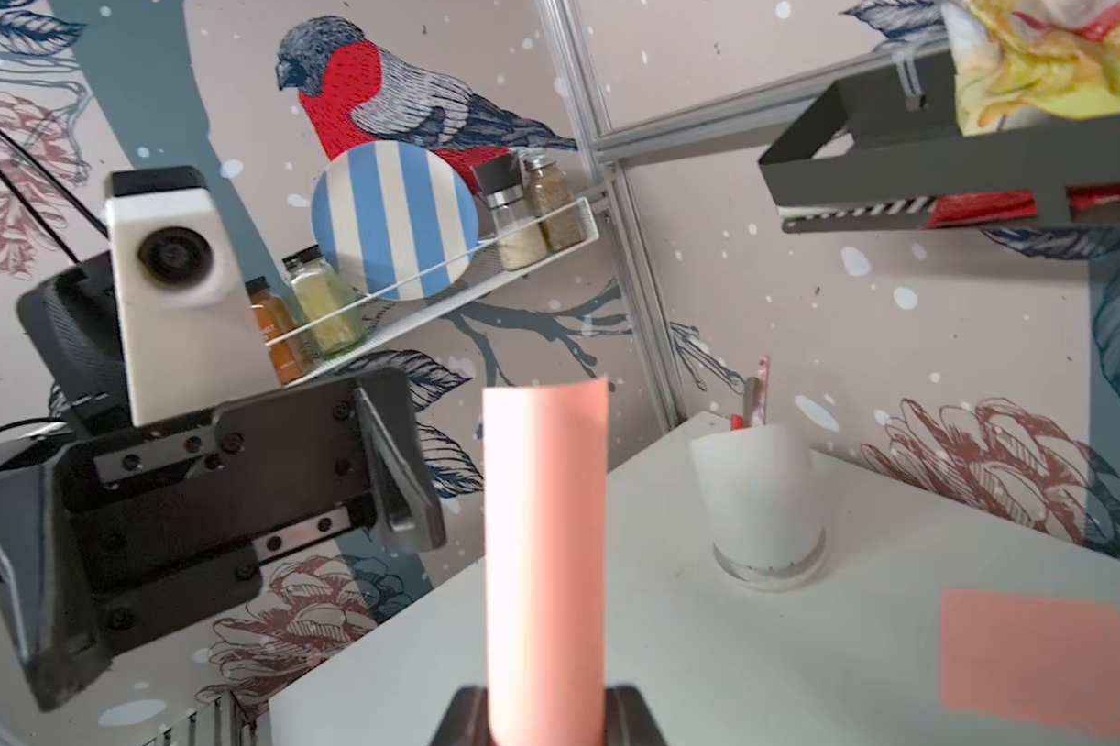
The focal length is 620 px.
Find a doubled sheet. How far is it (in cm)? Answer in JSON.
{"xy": [545, 543], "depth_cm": 8.7}
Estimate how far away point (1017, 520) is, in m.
0.61
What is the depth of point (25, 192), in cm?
62.6
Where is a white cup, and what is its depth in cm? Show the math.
Location: (763, 506)
Opposite edges: (709, 520), (817, 496)
Size in the image = √((817 - 709)² + (520 - 496)²) = 111 px
Real size ≈ 10.4 cm
Distance = focal length × real size / size in the image = 620 × 10.4 / 111 = 58.1 cm
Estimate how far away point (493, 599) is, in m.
0.09
